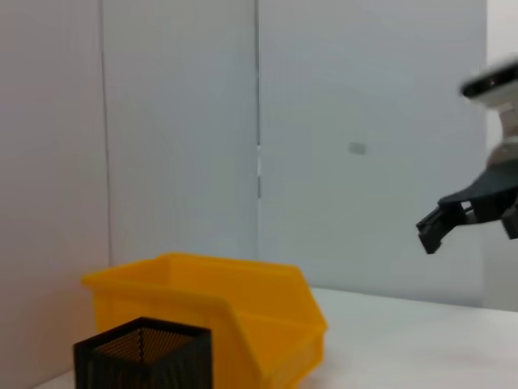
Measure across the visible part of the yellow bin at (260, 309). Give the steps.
True span ~ 23.4 cm
Edges: (95, 309), (323, 334)
Span in the image = sqrt((323 - 95)**2 + (334 - 309)**2) = 229 px
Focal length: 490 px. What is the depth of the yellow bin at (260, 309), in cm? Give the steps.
Distance from the camera = focal length * true span / span in the image = 490 * 23.4 / 229 = 50.1 cm
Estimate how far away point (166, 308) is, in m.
0.457
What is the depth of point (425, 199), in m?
0.822
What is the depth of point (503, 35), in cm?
202.7
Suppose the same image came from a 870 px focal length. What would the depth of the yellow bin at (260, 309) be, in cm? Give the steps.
Distance from the camera = focal length * true span / span in the image = 870 * 23.4 / 229 = 88.9 cm
